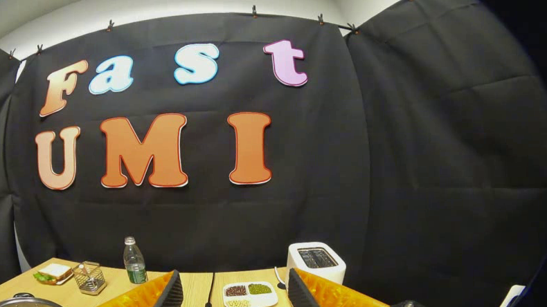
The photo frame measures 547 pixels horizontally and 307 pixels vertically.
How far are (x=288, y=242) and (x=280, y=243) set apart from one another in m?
0.038

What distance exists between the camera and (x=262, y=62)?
3.240 ft

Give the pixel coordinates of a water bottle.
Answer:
[133,261]

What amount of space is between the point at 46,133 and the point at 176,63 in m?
0.765

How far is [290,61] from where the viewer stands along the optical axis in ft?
3.375

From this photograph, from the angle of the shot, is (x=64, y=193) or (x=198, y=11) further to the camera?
(x=198, y=11)

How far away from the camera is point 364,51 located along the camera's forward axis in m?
1.080

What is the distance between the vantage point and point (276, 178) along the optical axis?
921 millimetres

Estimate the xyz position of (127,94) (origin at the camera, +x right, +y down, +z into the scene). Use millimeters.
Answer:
(-622, -321, 798)

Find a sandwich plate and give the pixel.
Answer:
(52, 274)

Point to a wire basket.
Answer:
[89,277]

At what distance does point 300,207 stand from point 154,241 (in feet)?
2.116

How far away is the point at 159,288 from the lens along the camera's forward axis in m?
0.100

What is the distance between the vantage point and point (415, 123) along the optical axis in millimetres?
828

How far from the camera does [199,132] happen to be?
0.869 m

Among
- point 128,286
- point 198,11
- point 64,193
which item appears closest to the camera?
point 128,286

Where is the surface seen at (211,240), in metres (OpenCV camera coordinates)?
(-0.245, 0.407, 0.819)

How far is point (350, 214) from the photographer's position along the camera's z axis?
38.14 inches

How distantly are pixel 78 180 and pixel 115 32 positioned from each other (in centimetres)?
93.0

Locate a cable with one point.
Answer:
(209, 292)

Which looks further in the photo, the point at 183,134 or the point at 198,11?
the point at 198,11

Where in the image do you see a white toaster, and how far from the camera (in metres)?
(316, 261), 0.511 metres
